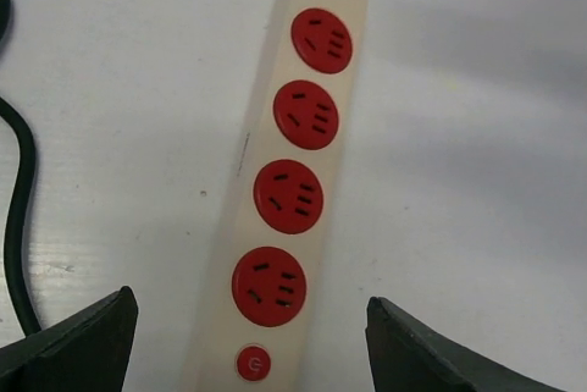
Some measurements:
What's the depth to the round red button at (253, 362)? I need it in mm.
About 210mm

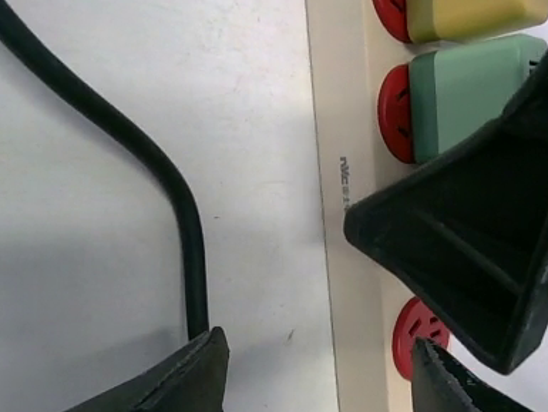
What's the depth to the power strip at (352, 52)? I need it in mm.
About 198mm

